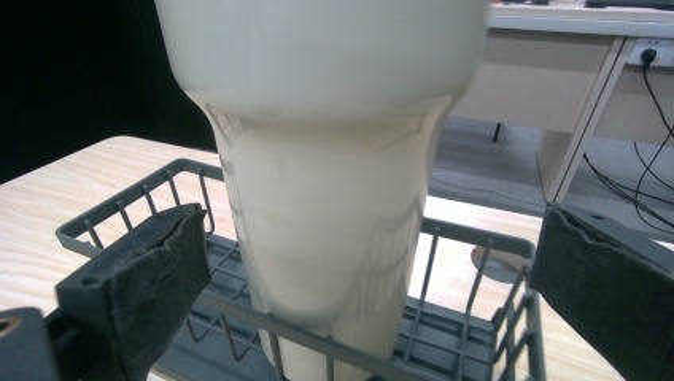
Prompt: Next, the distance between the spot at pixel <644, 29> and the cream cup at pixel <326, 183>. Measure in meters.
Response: 1.464

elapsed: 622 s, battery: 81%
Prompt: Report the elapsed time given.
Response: 622 s

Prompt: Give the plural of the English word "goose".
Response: Geese

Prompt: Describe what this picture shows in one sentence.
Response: A large cream-coloured cup stands in a dark wire basket on a light wood-grain table, between two dark gripper fingers, with desks and cables in the background.

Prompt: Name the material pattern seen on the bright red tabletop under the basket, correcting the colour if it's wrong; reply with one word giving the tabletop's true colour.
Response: Beige

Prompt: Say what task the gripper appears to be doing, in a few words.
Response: Handling a cup at a basket

